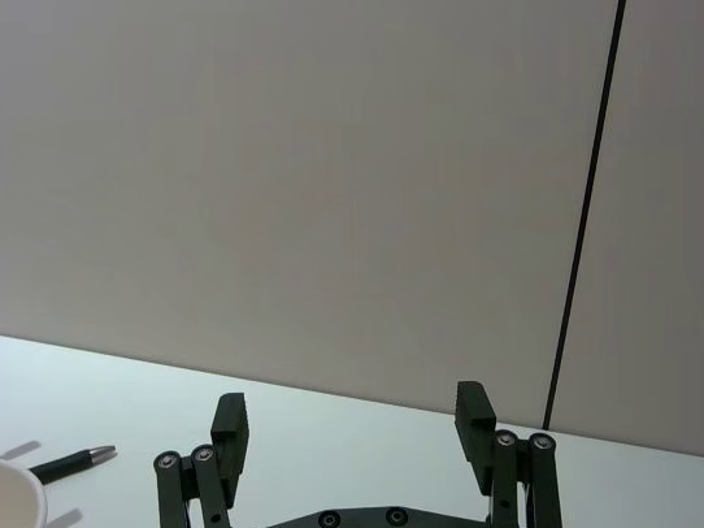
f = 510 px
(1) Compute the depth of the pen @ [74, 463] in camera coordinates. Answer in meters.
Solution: 0.352 m.
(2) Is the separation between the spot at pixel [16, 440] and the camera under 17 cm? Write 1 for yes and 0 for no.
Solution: 0
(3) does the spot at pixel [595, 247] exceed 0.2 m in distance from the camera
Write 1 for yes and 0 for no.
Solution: 1
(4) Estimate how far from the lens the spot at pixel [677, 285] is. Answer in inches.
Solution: 13.5 in.
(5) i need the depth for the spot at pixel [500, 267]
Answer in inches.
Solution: 14.6 in.
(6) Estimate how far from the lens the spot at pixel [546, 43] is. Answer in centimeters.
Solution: 31.2 cm.
